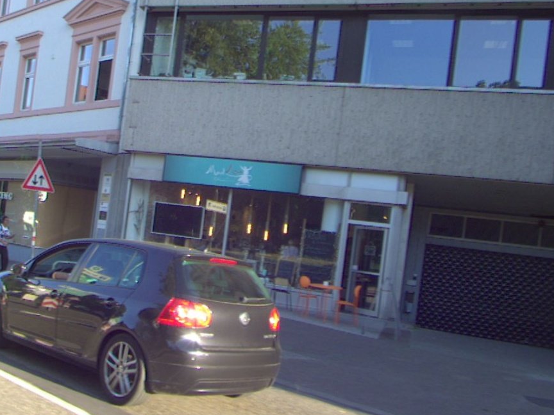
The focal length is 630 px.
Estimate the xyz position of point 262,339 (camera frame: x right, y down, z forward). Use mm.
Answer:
(-140, 1136, 5618)

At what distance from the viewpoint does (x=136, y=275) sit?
5.61 m

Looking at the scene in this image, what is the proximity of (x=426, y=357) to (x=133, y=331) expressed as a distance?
7.14 metres

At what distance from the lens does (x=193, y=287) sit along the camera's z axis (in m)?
5.30

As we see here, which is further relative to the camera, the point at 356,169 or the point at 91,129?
the point at 91,129

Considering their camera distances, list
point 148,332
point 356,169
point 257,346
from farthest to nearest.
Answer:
1. point 356,169
2. point 257,346
3. point 148,332

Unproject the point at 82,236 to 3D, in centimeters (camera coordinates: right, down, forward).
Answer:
(-687, 97, 2160)

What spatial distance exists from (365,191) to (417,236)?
10.8 ft

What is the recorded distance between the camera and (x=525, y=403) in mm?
8552

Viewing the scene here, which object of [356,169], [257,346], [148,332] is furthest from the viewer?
[356,169]

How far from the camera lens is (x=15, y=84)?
2271cm

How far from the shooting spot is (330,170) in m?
16.4

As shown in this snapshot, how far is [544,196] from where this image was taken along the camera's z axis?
53.2 feet

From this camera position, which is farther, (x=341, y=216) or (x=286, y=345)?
(x=341, y=216)

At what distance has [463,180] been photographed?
1594 centimetres

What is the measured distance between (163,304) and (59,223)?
17.1 m

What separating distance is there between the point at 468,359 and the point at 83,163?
13.7 meters

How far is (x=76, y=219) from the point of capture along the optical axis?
2149cm

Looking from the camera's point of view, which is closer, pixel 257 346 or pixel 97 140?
pixel 257 346

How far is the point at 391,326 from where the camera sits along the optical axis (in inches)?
587

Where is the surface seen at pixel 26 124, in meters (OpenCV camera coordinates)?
(-8.99, -2.89, 21.82)

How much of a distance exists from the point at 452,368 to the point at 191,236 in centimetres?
857

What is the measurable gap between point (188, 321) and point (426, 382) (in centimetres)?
522
